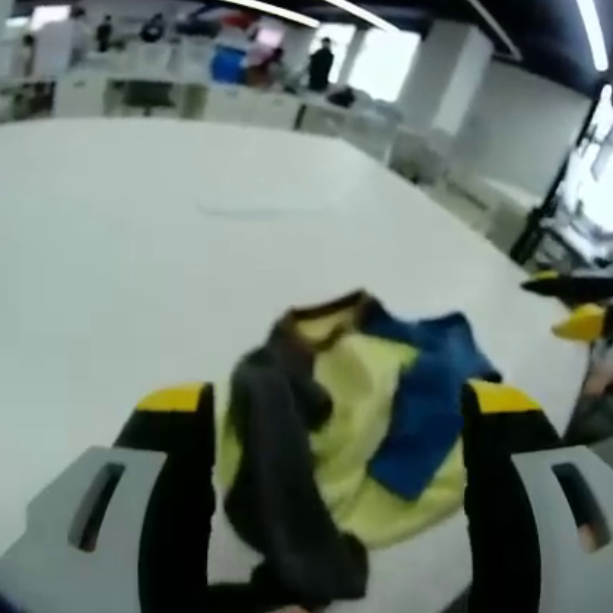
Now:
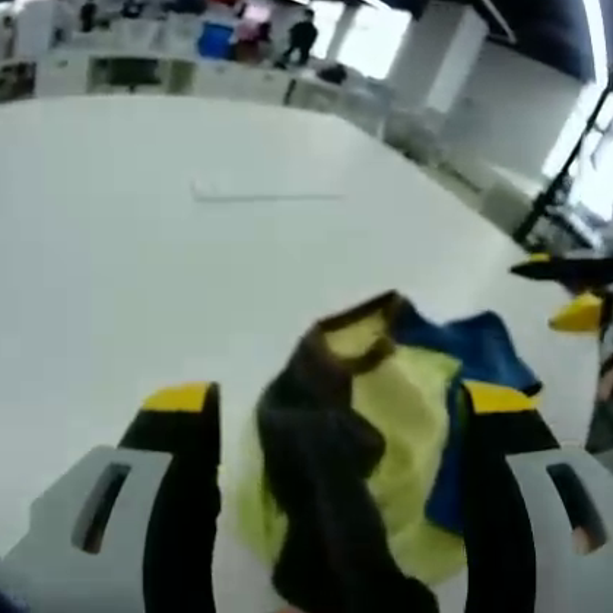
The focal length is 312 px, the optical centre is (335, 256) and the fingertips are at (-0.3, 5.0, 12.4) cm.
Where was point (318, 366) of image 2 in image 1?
[287, 344]
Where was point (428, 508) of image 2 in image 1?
[370, 467]
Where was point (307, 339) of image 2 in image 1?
[280, 323]
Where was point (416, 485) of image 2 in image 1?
[356, 442]
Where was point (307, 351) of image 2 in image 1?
[280, 332]
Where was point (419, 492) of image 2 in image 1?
[360, 449]
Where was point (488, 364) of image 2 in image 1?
[444, 352]
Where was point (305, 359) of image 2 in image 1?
[278, 339]
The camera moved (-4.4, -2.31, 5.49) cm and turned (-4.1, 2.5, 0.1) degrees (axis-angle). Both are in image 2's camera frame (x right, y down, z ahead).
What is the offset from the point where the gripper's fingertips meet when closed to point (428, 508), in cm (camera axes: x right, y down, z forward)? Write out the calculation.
Match in image 1: (370, 467)
Lens distortion: too large to triangulate
Estimated depth ≈ 15.8 cm
Right of the camera ≈ 6.5 cm
Down from the camera ≈ 17.8 cm
From the fingertips = (right, down, depth) - fingertips = (6.5, 17.8, 15.8) - (-0.3, 5.0, 12.4) = (6.8, 12.8, 3.4) cm
Between the fingers? no
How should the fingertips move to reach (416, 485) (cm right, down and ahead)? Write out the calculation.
Match in image 1: (356, 442)
Lens distortion: too large to triangulate
Estimated depth ≈ 15.1 cm
Right of the camera ≈ 5.1 cm
Down from the camera ≈ 14.4 cm
From the fingertips = (right, down, depth) - fingertips = (5.1, 14.4, 15.1) - (-0.3, 5.0, 12.4) = (5.4, 9.4, 2.7) cm
Between the fingers? no
